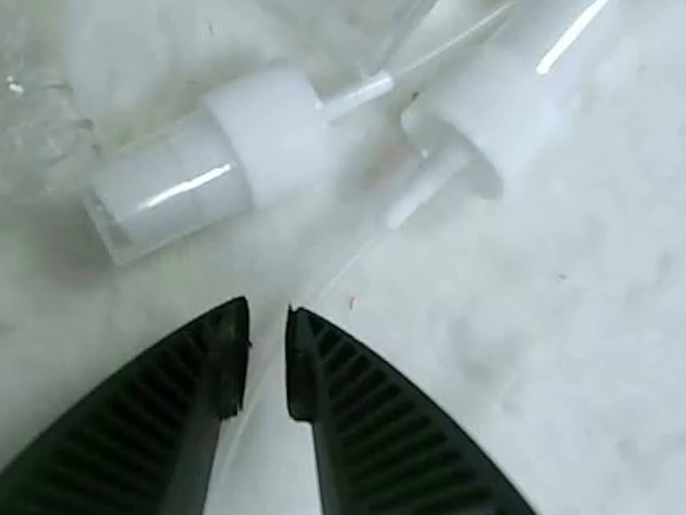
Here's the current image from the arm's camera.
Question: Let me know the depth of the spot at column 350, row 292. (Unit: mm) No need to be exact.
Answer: 160 mm

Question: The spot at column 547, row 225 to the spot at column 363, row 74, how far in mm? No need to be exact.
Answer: 54 mm

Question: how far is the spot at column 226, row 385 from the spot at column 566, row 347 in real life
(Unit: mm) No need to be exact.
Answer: 81 mm

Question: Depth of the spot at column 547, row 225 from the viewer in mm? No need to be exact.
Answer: 166 mm

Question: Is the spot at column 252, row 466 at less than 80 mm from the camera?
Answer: No

